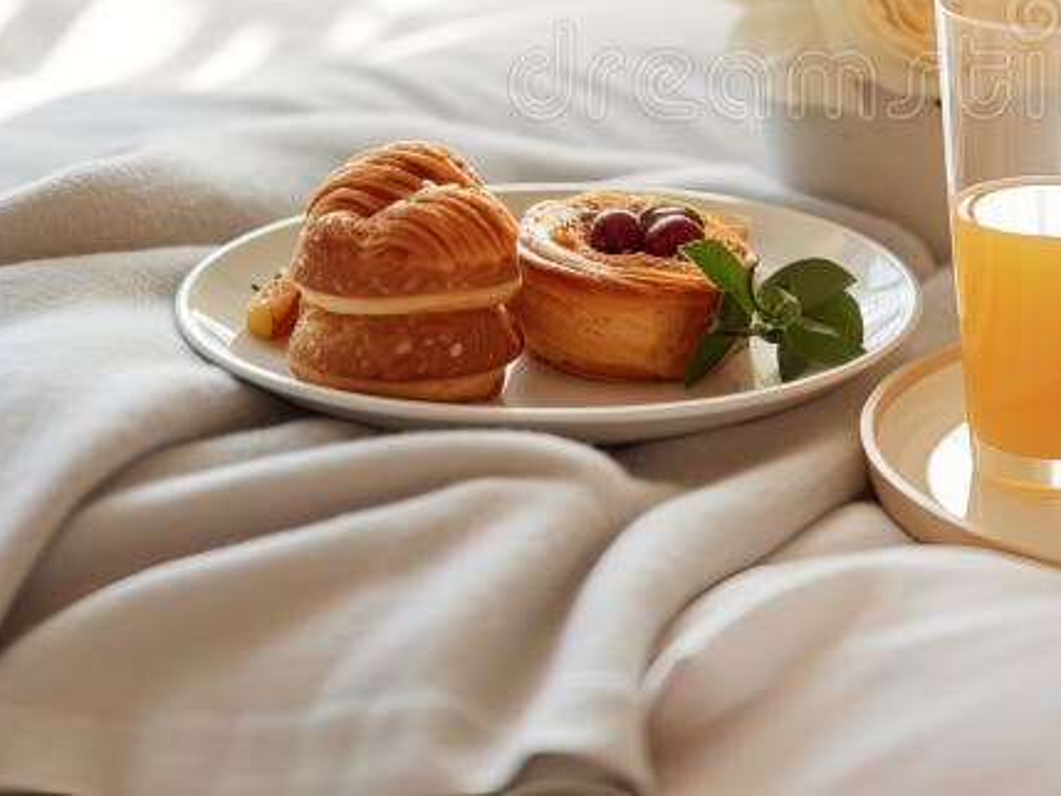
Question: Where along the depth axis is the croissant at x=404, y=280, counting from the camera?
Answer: approx. 123.7 cm

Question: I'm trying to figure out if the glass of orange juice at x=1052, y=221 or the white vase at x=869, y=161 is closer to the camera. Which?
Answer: the glass of orange juice

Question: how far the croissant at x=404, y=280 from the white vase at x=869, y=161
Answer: approx. 27.8 cm

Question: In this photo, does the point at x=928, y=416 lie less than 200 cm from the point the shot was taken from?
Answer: yes

